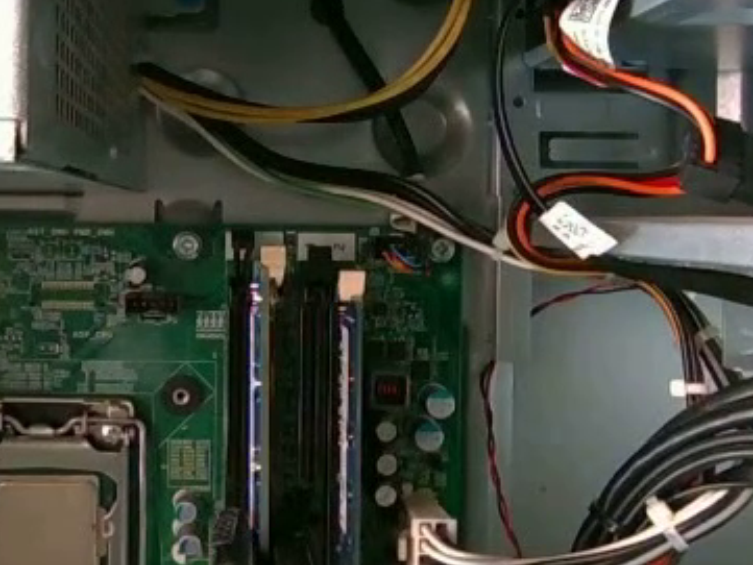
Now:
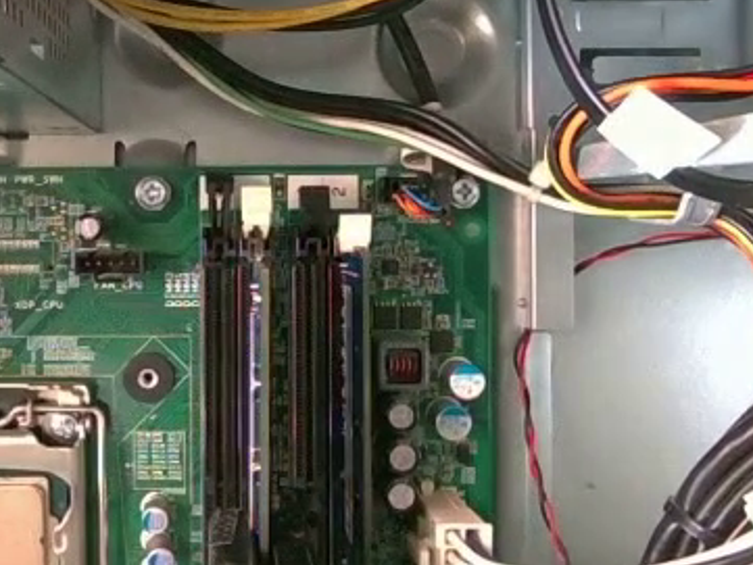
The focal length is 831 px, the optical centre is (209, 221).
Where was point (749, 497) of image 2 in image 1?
[650, 501]
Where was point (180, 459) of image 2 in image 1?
[206, 462]
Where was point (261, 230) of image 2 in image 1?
[277, 281]
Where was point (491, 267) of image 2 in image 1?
[462, 310]
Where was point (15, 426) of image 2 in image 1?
[72, 434]
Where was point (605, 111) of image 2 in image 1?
[543, 207]
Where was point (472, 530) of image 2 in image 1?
[441, 524]
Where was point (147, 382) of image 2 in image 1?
[179, 399]
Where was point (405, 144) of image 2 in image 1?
[394, 210]
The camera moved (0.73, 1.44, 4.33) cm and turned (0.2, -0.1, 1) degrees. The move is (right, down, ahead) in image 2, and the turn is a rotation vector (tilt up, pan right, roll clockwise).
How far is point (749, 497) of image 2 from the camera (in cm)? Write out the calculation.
Match in image 1: (650, 501)
Lens distortion: too large to triangulate
Depth ≈ 14.1 cm
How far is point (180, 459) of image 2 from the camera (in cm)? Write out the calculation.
Match in image 1: (206, 462)
Lens distortion: small
Corrected for the turn = (206, 462) rotated by (-0.2, 0.1, -1) degrees = (212, 465)
Shift in x = 212 − 180 = 32 px
Pixels from centre = 212 − 209 = 3 px
Depth = (focal length × move right − pixels from centre × move ahead) ÷ shift = (831 × 0.73 − 3 × 4.33) ÷ 32 = (606.63 − 12.99) ÷ 32 = 593.64 ÷ 32 = 18.6 cm
